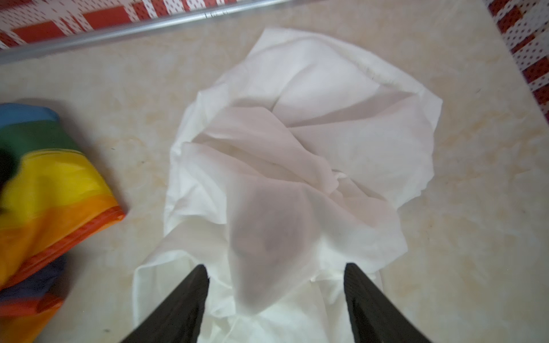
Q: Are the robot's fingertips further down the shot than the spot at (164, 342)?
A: No.
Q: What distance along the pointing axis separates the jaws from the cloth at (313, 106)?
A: About 5.7 inches.
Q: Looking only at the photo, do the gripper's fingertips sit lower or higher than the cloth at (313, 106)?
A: Lower.
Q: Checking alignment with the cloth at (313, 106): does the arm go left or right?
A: Right.
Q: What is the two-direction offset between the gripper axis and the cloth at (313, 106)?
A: 1.6 inches right; 2.0 inches up.
